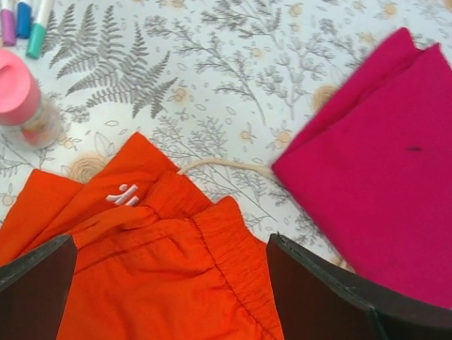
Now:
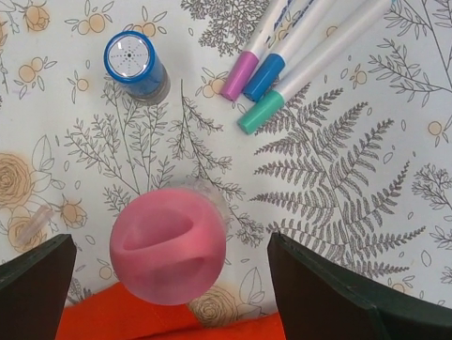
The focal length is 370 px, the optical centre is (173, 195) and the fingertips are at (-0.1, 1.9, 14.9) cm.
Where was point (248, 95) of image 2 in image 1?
[21, 35]
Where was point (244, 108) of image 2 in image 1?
[25, 45]
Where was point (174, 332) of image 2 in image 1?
[73, 197]
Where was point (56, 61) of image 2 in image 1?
out of view
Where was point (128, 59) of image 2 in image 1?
out of view
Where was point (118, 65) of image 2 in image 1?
out of view
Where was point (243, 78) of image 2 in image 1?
[11, 27]
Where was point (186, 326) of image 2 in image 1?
[77, 190]
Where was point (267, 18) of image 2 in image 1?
out of view
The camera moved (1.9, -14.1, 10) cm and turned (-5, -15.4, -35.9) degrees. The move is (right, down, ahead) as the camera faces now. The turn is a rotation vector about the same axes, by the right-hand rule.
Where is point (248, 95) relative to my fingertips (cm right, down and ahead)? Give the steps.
Same point in image 1: (21, 35)
Lens distortion: small
Without the rotation = (21, 35) rotated by (5, 15.4, 35.9) degrees = (249, -28)
Shift in y = -28 − 95 = -123 px
Pixels from centre = -28 − 195 = -223 px
Depth = (focal length × move down − pixels from centre × move ahead) ÷ shift = (370 × (-14.1) − (-223) × 10) ÷ (-123) = (-5217 − (-2230)) ÷ (-123) = -2987 ÷ (-123) = 24.3 cm
Right of the camera = (x − centre x) × depth ÷ focal length = (248 − 173) × 24.3 ÷ 370 = 4.9 cm
Down from the camera = (y − centre y) × depth ÷ focal length = (95 − 195) × 24.3 ÷ 370 = -6.6 cm
Offset = (right, down, depth) − fingertips = (4.9, -6.6, 24.3) − (-0.1, 1.9, 14.9) = (5.0, -8.5, 9.4) cm
Between the fingers? no
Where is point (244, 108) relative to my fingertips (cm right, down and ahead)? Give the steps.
Same point in image 1: (25, 45)
Lens distortion: small
Without the rotation = (25, 45) rotated by (5, 15.4, 35.9) degrees = (246, -16)
Shift in y = -16 − 108 = -124 px
Pixels from centre = -16 − 195 = -211 px
Depth = (focal length × move down − pixels from centre × move ahead) ÷ shift = (370 × (-14.1) − (-211) × 10) ÷ (-124) = (-5217 − (-2110)) ÷ (-124) = -3107 ÷ (-124) = 25.1 cm
Right of the camera = (x − centre x) × depth ÷ focal length = (244 − 173) × 25.1 ÷ 370 = 4.8 cm
Down from the camera = (y − centre y) × depth ÷ focal length = (108 − 195) × 25.1 ÷ 370 = -5.9 cm
Offset = (right, down, depth) − fingertips = (4.8, -5.9, 25.1) − (-0.1, 1.9, 14.9) = (4.9, -7.8, 10.2) cm
Between the fingers? no
